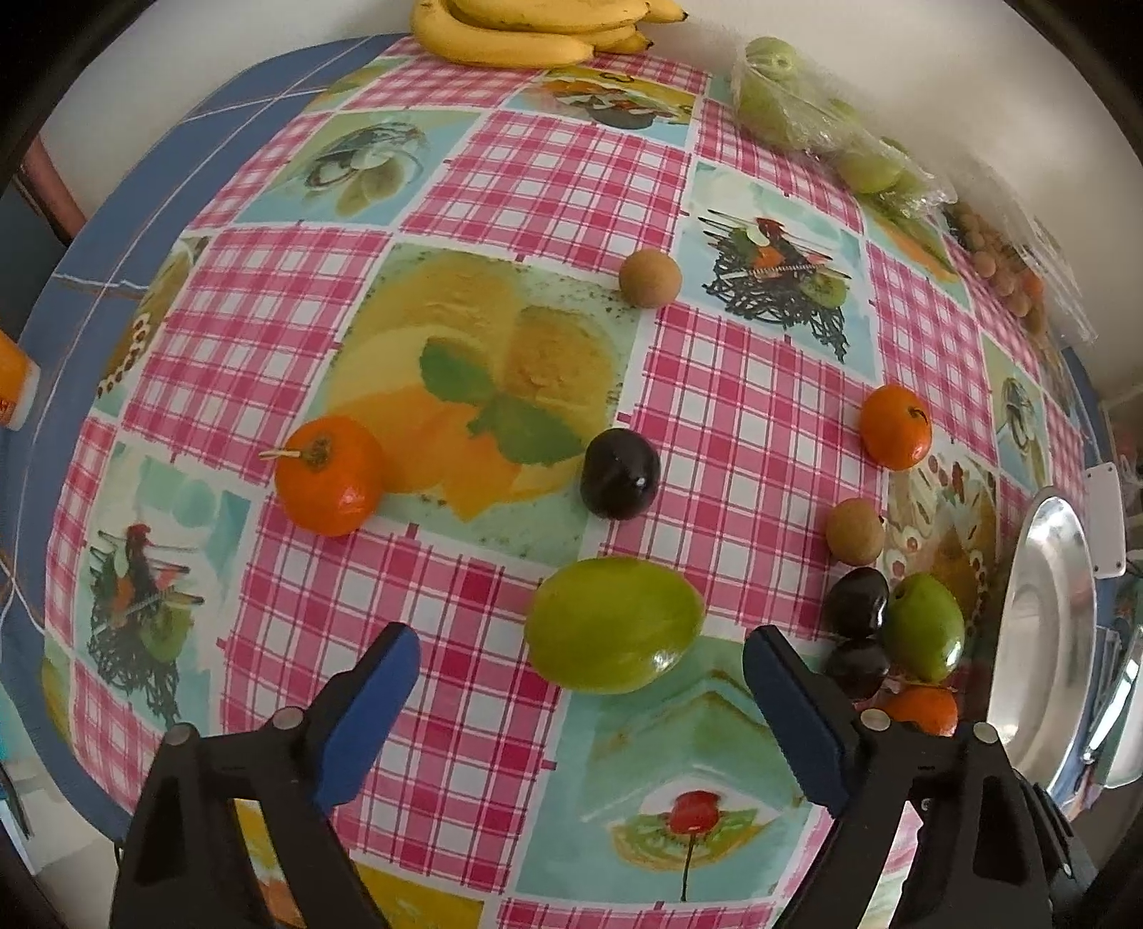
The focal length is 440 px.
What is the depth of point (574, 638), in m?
0.112
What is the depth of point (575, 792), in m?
0.130
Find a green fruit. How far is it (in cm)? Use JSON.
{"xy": [609, 624], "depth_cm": 11.2}
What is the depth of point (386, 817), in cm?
11.7
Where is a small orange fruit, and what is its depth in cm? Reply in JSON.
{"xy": [930, 707], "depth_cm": 12.0}
